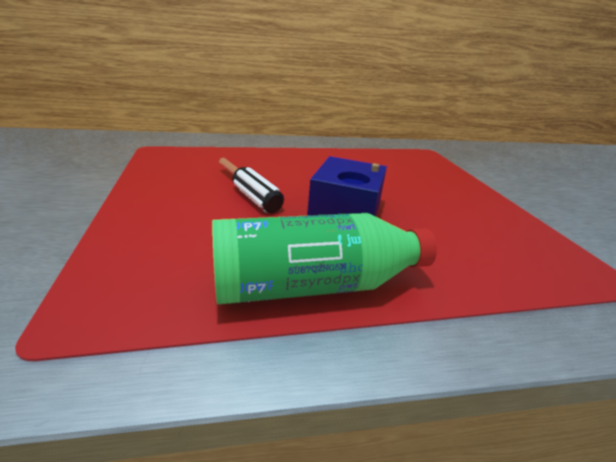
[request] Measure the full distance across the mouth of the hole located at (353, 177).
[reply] 3.3 cm
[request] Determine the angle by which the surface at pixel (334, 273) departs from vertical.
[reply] 8 deg
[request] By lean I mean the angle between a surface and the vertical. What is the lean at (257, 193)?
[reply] 23 deg
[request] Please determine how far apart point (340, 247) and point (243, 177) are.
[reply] 19.2 cm
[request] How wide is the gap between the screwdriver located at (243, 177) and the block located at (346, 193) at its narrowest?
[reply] 2.8 cm
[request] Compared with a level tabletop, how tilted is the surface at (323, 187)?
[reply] 90 deg
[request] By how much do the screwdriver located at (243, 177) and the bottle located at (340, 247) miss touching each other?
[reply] 8.5 cm
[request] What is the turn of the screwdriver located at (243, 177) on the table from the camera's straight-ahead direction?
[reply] 37 deg
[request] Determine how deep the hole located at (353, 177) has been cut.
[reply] 0.8 cm
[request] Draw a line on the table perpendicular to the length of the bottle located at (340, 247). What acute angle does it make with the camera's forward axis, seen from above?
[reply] 13 deg
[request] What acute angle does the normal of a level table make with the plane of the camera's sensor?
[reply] 31 deg
